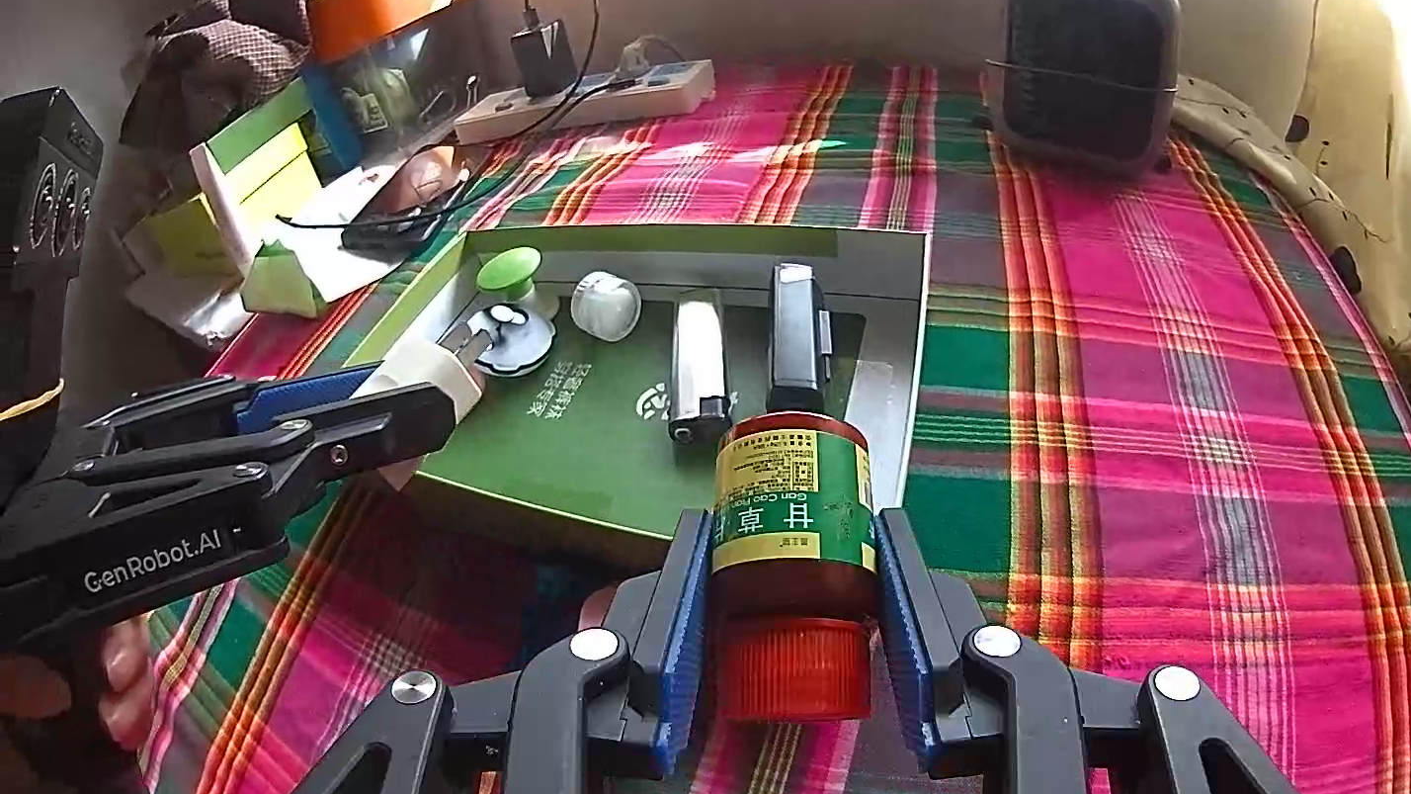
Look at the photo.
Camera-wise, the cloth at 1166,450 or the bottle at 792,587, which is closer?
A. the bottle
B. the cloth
A. the bottle
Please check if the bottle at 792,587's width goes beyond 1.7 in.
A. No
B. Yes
A. No
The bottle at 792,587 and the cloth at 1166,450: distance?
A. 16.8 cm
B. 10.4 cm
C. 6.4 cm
A. 16.8 cm
